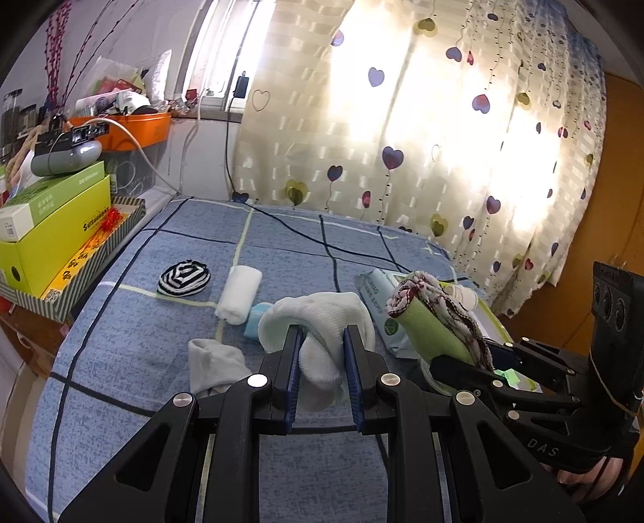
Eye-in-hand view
the curtain at pixel (443, 140) / the grey-white sock at pixel (213, 362) distance (cm)	71.6
which farther the white sock at pixel (322, 322) vs the black-and-white striped ball at pixel (184, 278)	black-and-white striped ball
viewer distance to the grey-white sock at pixel (213, 362) (cm)	18.7
which farther the rolled white cloth at pixel (240, 294) vs the blue bed cover at pixel (141, 342)	rolled white cloth
the point at (291, 145) depth (from camera) (cm)	52.0
the curtain at pixel (443, 140) distance to camera (cm)	55.5
viewer distance to the point at (463, 265) (cm)	84.8
